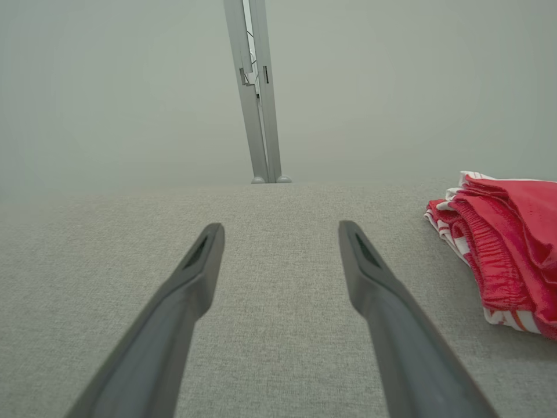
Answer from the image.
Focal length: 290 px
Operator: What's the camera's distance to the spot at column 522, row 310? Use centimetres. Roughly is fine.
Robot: Close to 18 centimetres.
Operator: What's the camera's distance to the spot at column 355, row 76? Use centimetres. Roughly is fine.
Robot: Close to 59 centimetres.
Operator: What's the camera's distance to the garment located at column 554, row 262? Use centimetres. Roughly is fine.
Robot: Close to 15 centimetres.
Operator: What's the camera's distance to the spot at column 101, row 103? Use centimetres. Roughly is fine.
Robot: Close to 70 centimetres.
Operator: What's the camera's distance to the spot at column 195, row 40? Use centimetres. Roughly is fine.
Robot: Close to 59 centimetres.
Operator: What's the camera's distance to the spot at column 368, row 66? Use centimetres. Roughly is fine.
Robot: Close to 58 centimetres.
